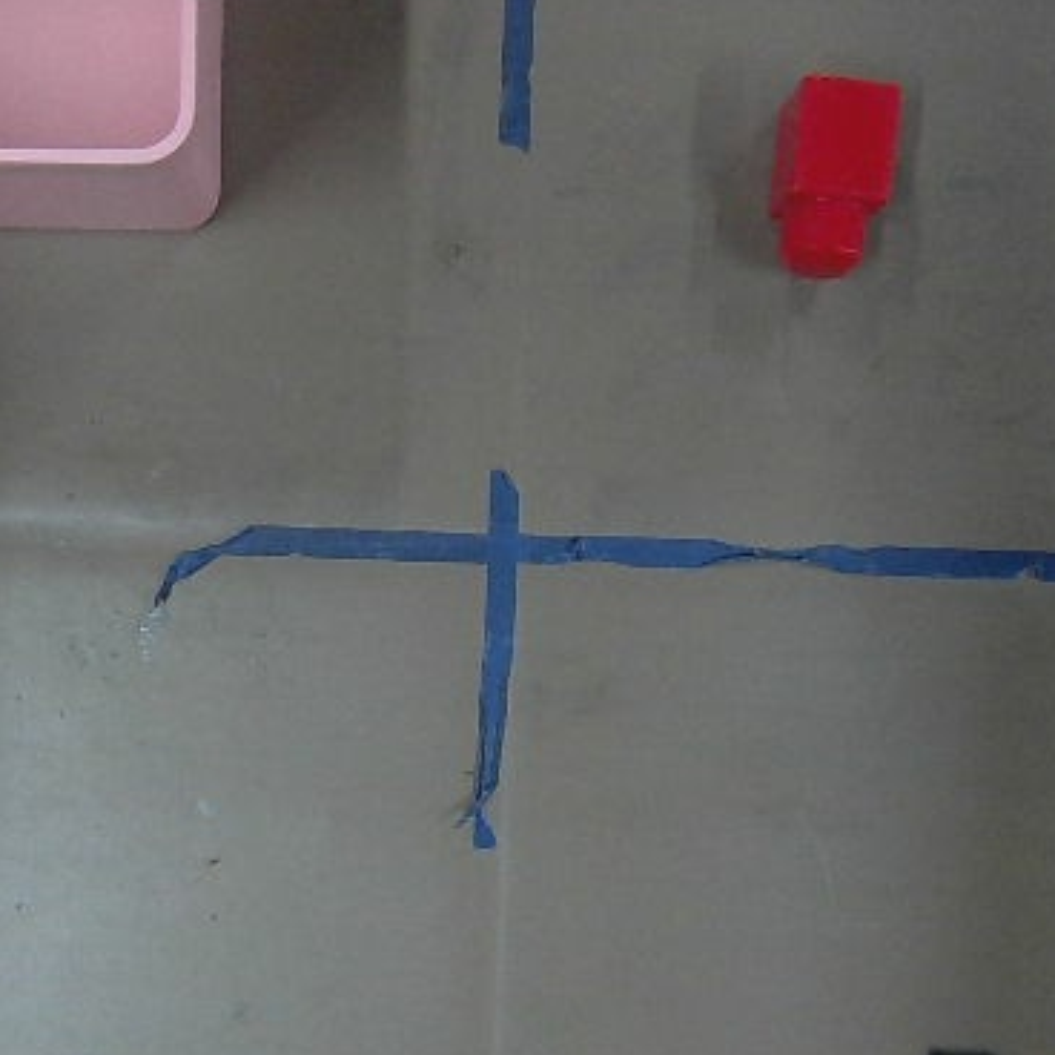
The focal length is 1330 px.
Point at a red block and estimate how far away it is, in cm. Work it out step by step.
Position in the image: (841, 121)
Edge pixels: (823, 275), (845, 78)
Size in the image = sqrt((845 - 823)^2 + (275 - 78)^2) = 198 px
Real size: about 6.0 cm
Depth = focal length * real size / size in the image = 1330 * 6.0 / 198 = 40.3 cm
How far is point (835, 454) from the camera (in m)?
0.450
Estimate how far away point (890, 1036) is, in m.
0.454
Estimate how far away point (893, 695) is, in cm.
45.1
